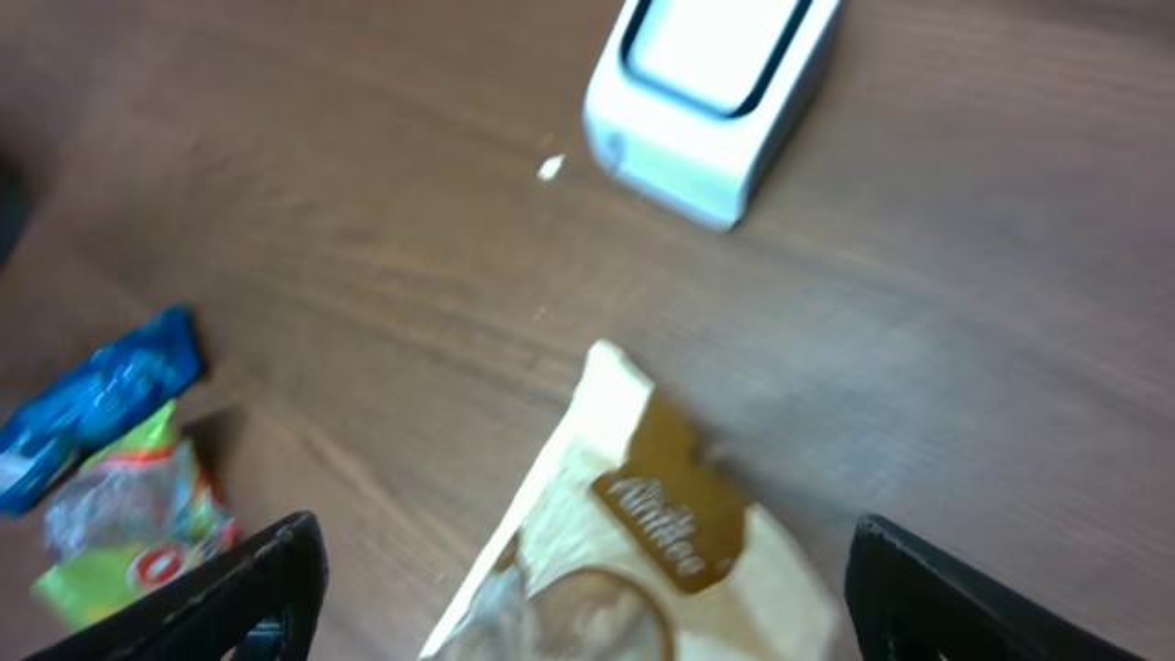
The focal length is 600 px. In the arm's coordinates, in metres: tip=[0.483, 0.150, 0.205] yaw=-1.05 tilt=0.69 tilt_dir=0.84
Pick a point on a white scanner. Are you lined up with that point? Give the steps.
White scanner: pixel (711, 63)
Spot straight below the gripper: (684, 492)
Gap right in the image ≈ 0.022 m
Gap up in the image ≈ 0.180 m
Image right, in the arm's axes = (cos(yaw), sin(yaw)) = (cos(-1.05), sin(-1.05)) = (0.498, -0.867)
Image up, in the arm's axes = (-sin(yaw), cos(yaw)) = (0.867, 0.498)
Move = gap right × image right + gap up × image up = 0.022 × (0.498, -0.867) + 0.180 × (0.867, 0.498) = (0.167, 0.071) m
Goal = tip + move = (0.483, 0.150) + (0.167, 0.071) = (0.650, 0.221) m
Distance to move = √(0.167² + 0.071²) = 0.181 m
Lined up (within 0.02 m)? 0.181 ≥ 0.02, so no
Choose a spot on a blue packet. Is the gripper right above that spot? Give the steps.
Blue packet: pixel (136, 375)
Spot straight below the gripper: (684, 492)
Gap right in the image ≈ -0.331 m
Gap up in the image ≈ 0.063 m
Image right, in the arm's axes = (cos(yaw), sin(yaw)) = (cos(-1.05), sin(-1.05)) = (0.498, -0.867)
Image up, in the arm's axes = (-sin(yaw), cos(yaw)) = (0.867, 0.498)
Move = gap right × image right + gap up × image up = -0.331 × (0.498, -0.867) + 0.063 × (0.867, 0.498) = (-0.110, 0.318) m
Goal = tip + move = (0.483, 0.150) + (-0.110, 0.318) = (0.373, 0.468) m
Distance to move = √((-0.110)² + 0.318²) = 0.336 m
Lined up (within 0.02 m)? 0.336 ≥ 0.02, so no
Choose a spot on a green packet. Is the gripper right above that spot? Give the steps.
Green packet: pixel (92, 584)
Spot straight below the gripper: (684, 492)
Gap right in the image ≈ -0.289 m
Gap up in the image ≈ -0.048 m
Image right, in the arm's axes = (cos(yaw), sin(yaw)) = (cos(-1.05), sin(-1.05)) = (0.498, -0.867)
Image up, in the arm's axes = (-sin(yaw), cos(yaw)) = (0.867, 0.498)
Move = gap right × image right + gap up × image up = -0.289 × (0.498, -0.867) + (-0.048) × (0.867, 0.498) = (-0.186, 0.227) m
Goal = tip + move = (0.483, 0.150) + (-0.186, 0.227) = (0.297, 0.377) m
Distance to move = √((-0.186)² + 0.227²) = 0.293 m
Lined up (within 0.02 m)? 0.293 ≥ 0.02, so no
